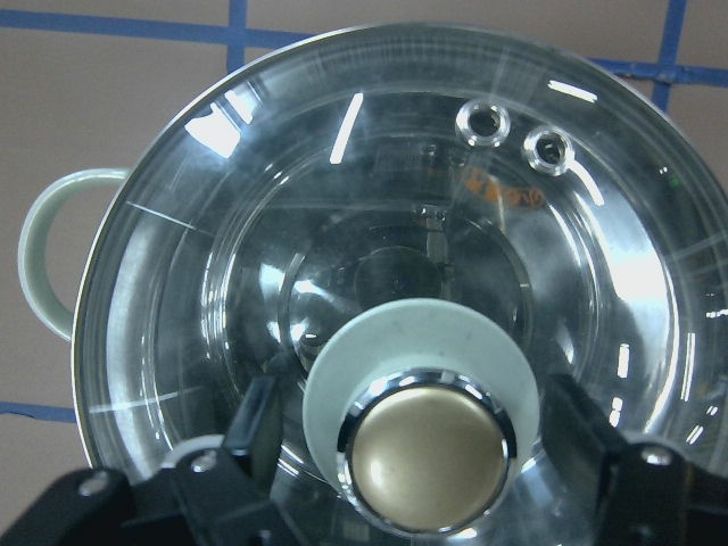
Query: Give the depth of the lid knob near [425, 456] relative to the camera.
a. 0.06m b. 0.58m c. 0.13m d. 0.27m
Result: c
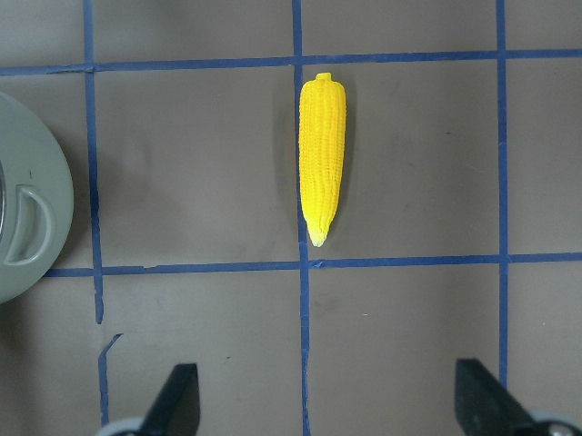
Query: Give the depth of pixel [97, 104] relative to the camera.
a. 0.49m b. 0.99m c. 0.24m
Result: a
